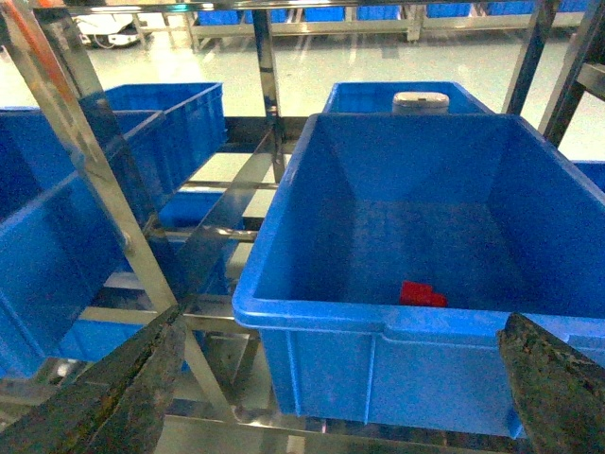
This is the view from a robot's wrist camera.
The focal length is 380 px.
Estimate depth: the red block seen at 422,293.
The depth of the red block seen at 422,293 is 46.8 cm.
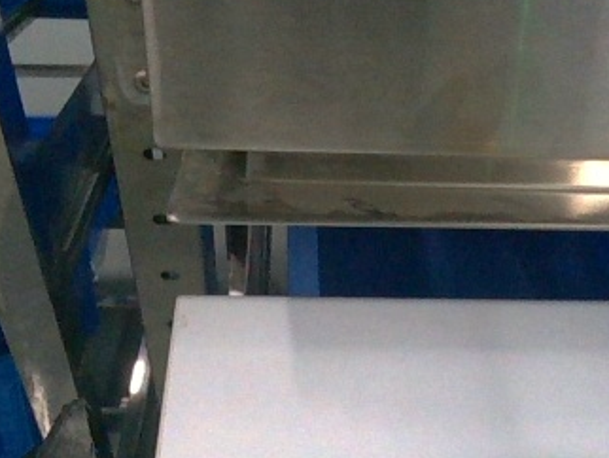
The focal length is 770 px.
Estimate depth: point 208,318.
The depth of point 208,318 is 35.3 cm.
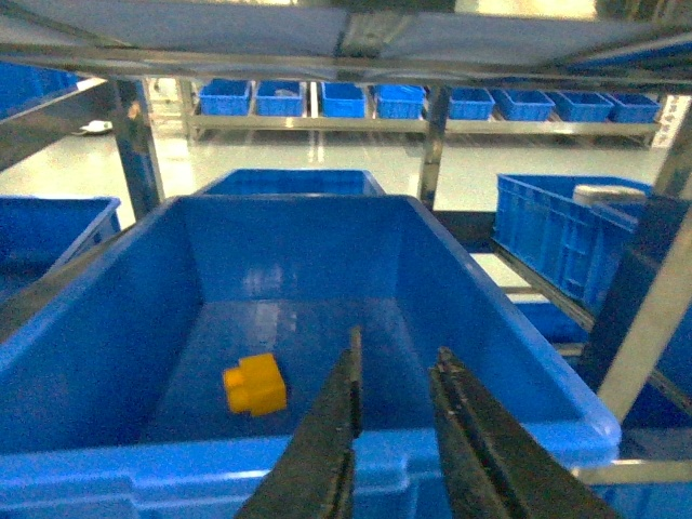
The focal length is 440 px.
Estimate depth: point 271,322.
The depth of point 271,322 is 62.4 cm.
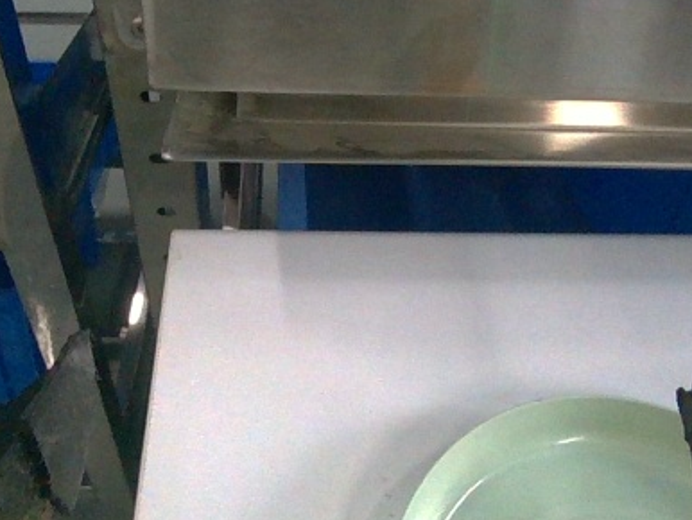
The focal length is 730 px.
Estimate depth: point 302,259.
The depth of point 302,259 is 35.6 cm.
